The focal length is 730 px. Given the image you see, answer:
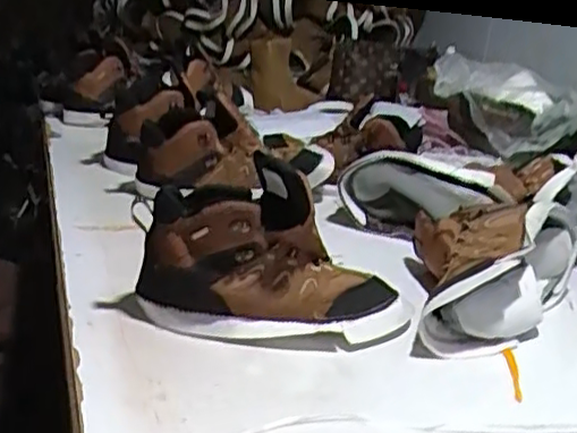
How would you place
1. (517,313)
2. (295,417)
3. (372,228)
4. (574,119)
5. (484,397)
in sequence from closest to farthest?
(295,417), (484,397), (517,313), (372,228), (574,119)

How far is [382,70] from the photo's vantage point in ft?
6.060

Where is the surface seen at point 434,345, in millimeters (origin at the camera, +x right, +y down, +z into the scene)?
(150, 132, 752)

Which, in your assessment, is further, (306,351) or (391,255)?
(391,255)

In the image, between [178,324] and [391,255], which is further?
[391,255]

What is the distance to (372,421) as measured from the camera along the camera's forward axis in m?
0.625

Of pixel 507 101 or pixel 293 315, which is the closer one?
pixel 293 315

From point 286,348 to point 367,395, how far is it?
9.8 centimetres

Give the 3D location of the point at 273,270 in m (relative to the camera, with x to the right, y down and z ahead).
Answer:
(-0.015, 0.054, 0.727)

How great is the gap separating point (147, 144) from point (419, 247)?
443 mm

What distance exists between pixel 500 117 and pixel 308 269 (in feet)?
2.765

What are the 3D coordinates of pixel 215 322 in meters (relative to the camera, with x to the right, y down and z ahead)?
(-0.071, 0.104, 0.714)

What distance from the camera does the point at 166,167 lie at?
105.7 cm

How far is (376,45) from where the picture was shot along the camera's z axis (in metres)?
1.799

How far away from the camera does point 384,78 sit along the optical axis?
1.806 metres

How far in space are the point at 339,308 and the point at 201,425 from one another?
20.7 centimetres

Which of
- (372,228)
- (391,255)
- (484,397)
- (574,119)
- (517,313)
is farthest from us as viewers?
(574,119)

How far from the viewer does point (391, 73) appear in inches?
70.64

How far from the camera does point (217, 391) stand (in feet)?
2.082

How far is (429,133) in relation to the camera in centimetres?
156.5

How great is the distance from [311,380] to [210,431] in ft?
0.405

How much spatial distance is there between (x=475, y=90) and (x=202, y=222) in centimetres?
87.7

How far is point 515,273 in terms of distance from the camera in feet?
2.668
